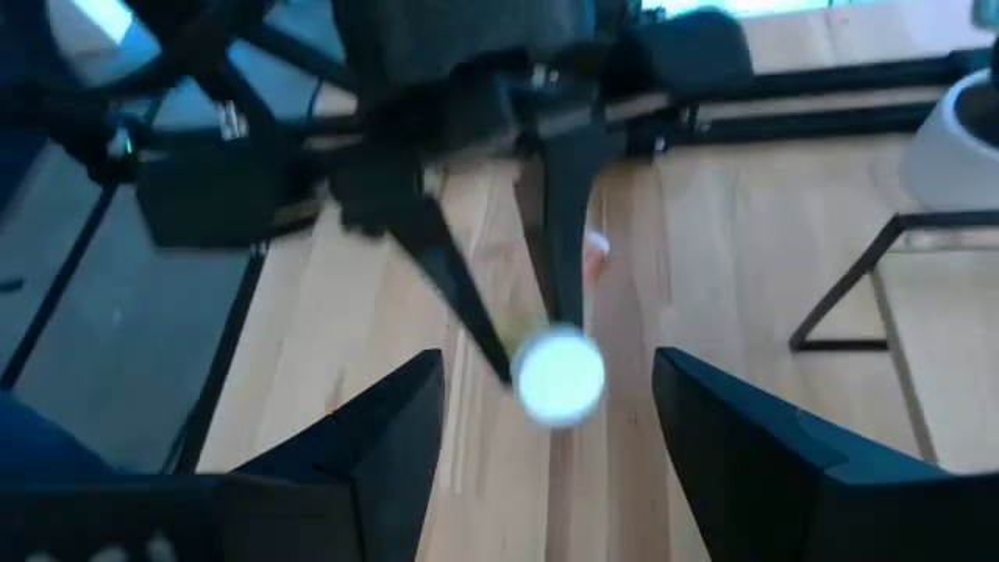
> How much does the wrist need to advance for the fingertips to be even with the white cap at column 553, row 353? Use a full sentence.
The forward distance from the fingertips along the gripper's pointing direction to the white cap at column 553, row 353 is 28 mm.
